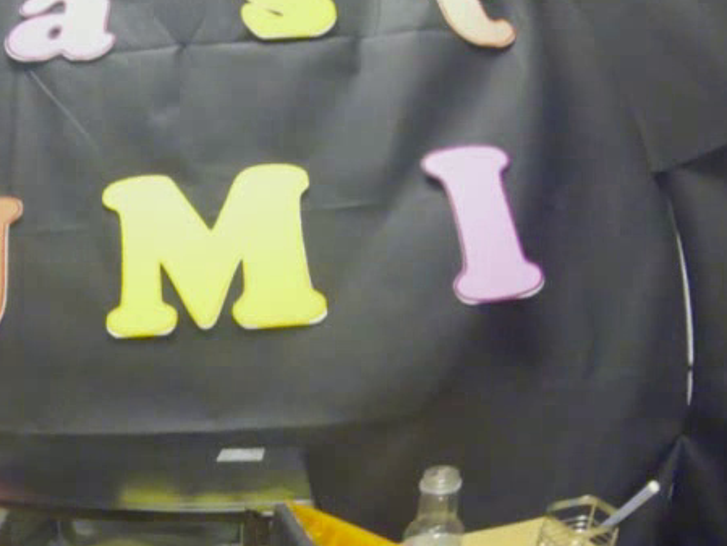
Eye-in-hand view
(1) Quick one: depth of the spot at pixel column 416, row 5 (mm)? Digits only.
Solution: 1084
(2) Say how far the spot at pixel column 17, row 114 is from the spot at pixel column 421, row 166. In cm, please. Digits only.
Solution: 78.6
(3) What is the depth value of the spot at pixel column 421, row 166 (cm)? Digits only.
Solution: 98.4
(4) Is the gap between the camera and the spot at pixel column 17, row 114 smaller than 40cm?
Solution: no
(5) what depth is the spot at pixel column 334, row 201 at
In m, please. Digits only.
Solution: 0.923
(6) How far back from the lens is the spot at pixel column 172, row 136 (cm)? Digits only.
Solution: 86.5
